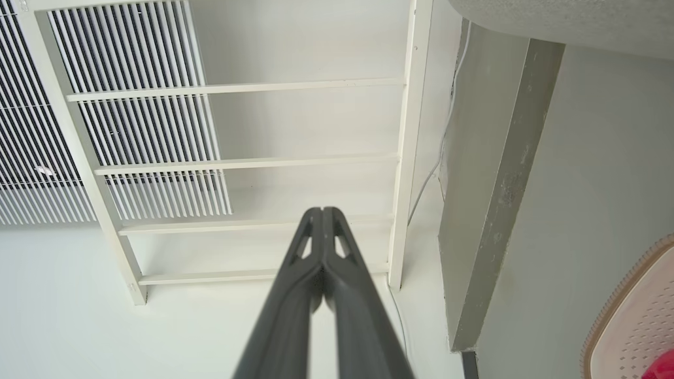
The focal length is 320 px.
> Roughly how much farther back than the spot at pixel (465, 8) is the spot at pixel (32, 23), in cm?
approximately 27.9 cm
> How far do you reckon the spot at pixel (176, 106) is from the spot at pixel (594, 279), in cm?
approximately 95.6 cm
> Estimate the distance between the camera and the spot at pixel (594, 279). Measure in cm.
approximately 58.1 cm
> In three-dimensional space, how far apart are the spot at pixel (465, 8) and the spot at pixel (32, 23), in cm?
approximately 88.8 cm
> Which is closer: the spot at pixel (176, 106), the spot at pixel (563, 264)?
the spot at pixel (563, 264)
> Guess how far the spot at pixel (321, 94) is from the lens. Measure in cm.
approximately 101.0 cm
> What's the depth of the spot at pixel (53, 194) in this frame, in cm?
approximately 103.3 cm
